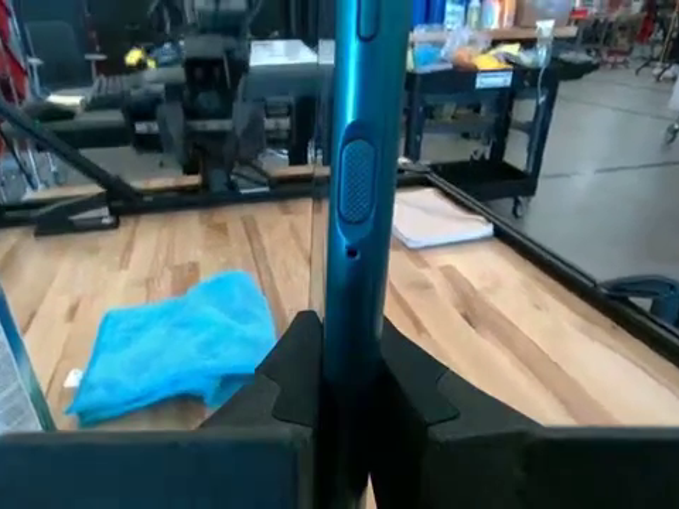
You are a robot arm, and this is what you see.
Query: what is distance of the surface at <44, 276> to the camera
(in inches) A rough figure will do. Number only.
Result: 22
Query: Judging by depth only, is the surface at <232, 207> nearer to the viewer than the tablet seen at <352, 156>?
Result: Nope.
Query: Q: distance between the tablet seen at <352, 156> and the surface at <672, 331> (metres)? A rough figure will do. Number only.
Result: 0.51
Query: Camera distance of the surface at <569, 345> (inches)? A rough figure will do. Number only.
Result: 18
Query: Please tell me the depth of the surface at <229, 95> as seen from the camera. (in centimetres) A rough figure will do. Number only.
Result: 49
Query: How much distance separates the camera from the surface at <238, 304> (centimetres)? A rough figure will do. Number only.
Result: 44
